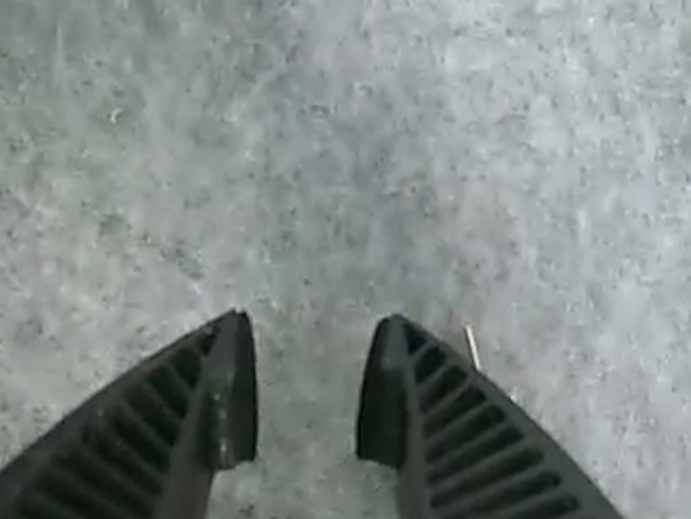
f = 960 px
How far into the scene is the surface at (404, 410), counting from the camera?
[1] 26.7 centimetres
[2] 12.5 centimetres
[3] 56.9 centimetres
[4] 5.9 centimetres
2

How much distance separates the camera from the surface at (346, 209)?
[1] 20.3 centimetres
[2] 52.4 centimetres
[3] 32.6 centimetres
1

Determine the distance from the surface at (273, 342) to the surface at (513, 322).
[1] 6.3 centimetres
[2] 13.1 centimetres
1

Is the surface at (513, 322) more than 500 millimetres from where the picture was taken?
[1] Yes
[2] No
2

